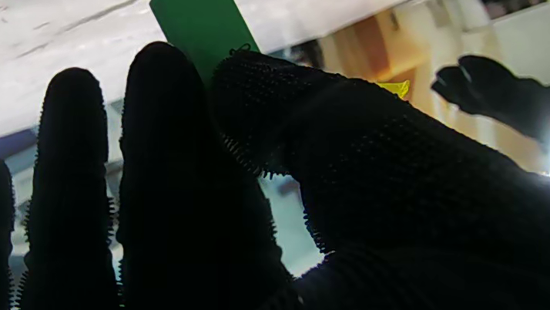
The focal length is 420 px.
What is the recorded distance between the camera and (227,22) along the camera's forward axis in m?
0.098

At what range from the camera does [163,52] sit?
0.092m

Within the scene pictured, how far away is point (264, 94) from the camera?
0.080 metres

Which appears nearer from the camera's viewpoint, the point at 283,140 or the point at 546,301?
the point at 546,301

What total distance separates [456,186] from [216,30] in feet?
0.198

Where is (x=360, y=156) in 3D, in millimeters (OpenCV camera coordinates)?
(12, 0, 68)

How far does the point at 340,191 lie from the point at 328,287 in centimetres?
1.7

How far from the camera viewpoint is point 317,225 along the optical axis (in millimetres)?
71

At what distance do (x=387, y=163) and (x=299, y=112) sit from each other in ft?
0.059

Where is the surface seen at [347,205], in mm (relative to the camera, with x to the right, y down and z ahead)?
(10, 7, 67)

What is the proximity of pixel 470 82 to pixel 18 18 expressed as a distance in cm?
28.9

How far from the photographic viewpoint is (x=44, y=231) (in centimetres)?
9.7

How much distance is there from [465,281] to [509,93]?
29.2 cm

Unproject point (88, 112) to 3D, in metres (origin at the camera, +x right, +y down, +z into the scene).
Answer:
(-0.047, -0.011, 0.100)

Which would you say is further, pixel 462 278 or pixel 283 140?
pixel 283 140

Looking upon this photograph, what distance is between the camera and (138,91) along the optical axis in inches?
3.61

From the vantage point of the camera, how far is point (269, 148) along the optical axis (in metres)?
0.079

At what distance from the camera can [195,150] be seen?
0.096 meters

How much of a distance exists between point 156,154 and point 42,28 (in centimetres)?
9.3

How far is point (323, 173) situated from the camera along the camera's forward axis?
0.232ft
